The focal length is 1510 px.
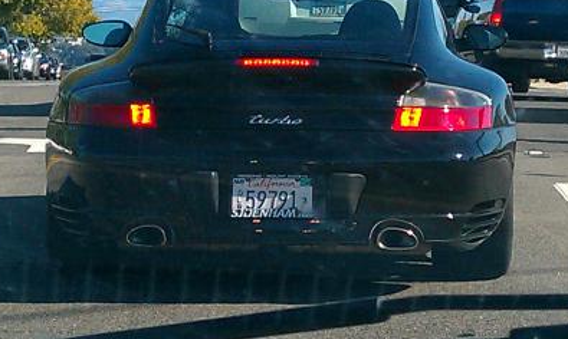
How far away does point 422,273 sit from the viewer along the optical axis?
25.4 feet

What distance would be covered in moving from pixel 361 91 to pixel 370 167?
36 cm

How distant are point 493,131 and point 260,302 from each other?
1365mm

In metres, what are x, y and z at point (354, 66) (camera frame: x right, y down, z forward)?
(0.32, -0.47, 6.80)

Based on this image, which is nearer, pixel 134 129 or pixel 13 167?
pixel 134 129

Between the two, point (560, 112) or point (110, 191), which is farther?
point (560, 112)

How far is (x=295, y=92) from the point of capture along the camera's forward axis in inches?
267

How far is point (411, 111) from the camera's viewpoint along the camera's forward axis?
6783 mm

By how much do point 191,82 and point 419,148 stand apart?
42.1 inches

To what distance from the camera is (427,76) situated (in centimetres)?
698

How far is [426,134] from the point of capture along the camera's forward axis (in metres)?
6.79

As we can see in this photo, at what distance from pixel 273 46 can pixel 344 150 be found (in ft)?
2.31

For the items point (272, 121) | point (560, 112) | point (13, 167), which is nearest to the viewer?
point (272, 121)

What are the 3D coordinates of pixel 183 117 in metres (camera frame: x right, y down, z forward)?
(-0.45, -0.24, 6.79)

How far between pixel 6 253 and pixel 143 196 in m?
1.80

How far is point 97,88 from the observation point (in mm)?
7060

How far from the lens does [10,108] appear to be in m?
18.3

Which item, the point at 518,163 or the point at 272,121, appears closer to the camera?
the point at 272,121

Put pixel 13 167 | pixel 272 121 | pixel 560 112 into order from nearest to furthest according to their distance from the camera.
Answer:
pixel 272 121
pixel 13 167
pixel 560 112

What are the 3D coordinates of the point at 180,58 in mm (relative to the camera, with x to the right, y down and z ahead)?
(-489, -527, 7111)

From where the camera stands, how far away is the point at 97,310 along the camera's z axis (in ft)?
22.9

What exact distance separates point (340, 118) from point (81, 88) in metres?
1.29

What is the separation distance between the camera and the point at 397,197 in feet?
22.1
